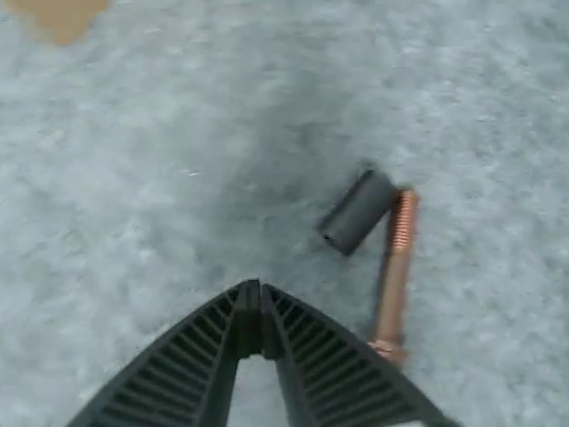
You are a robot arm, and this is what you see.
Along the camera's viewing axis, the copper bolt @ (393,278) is 19.7 cm out.
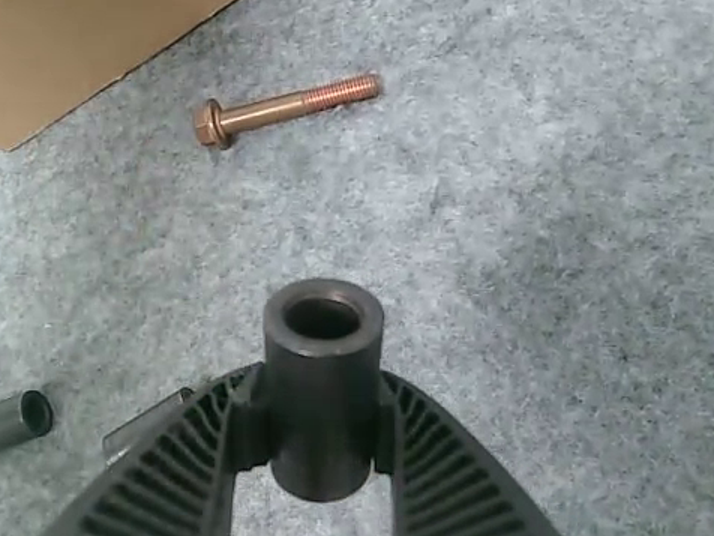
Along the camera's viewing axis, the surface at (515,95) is 25.5 cm out.
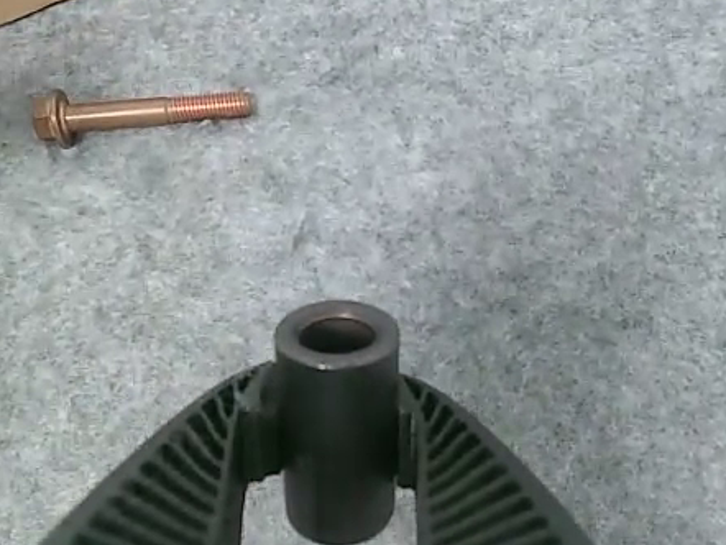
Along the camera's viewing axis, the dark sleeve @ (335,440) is 11.8 cm out.
